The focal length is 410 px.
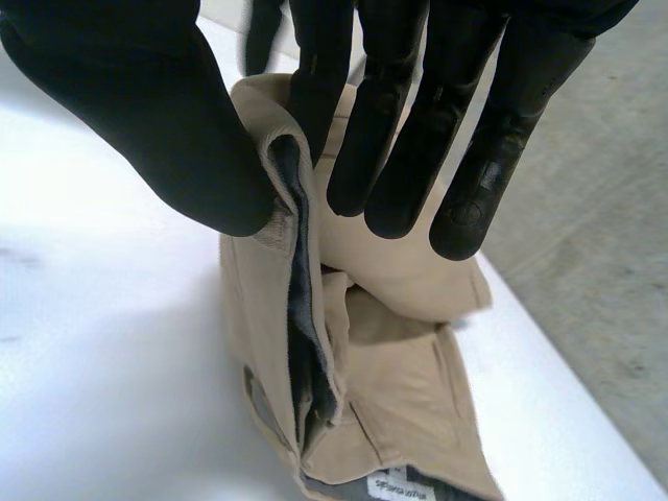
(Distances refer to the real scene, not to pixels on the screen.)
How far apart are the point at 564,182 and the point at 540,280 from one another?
16.1 centimetres

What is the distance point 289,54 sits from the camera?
822 millimetres

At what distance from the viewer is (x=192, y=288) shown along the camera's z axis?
0.294 meters

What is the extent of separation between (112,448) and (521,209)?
674mm

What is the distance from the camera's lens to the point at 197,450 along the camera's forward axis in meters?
0.223

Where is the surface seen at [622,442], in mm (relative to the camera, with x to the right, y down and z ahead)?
(415, 277, 578)

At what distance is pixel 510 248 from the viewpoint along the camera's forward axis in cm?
70.4

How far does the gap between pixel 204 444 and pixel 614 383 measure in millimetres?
617

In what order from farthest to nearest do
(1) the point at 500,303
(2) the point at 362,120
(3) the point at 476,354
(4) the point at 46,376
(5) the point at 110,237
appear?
(1) the point at 500,303 → (3) the point at 476,354 → (5) the point at 110,237 → (4) the point at 46,376 → (2) the point at 362,120

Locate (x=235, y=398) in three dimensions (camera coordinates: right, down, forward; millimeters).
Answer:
(-59, 94, 256)

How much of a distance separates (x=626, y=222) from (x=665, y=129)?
0.134 metres

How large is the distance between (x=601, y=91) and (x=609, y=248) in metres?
0.238

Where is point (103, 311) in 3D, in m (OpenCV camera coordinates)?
(-0.138, 0.039, 0.249)

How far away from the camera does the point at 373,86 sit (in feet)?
0.439

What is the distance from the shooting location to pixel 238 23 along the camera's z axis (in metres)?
0.729

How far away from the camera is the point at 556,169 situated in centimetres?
65.6

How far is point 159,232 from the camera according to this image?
0.311m

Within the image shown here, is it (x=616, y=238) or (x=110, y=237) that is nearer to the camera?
(x=110, y=237)

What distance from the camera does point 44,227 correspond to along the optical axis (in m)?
0.266

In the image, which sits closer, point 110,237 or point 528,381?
point 110,237

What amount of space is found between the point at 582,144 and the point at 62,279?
0.697 metres

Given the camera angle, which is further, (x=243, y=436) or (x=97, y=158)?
(x=97, y=158)

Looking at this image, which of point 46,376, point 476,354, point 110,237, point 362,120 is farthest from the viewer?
point 476,354
